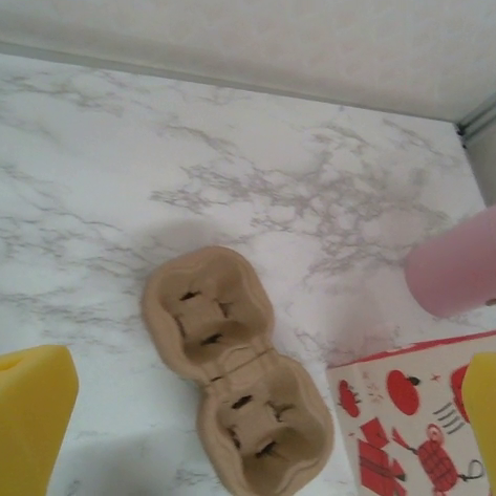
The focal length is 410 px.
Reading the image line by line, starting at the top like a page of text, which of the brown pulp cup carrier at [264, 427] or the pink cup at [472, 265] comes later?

The brown pulp cup carrier

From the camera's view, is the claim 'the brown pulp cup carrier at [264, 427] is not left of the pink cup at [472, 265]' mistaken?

Yes

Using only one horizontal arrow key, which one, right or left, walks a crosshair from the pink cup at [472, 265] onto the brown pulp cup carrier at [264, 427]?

Left

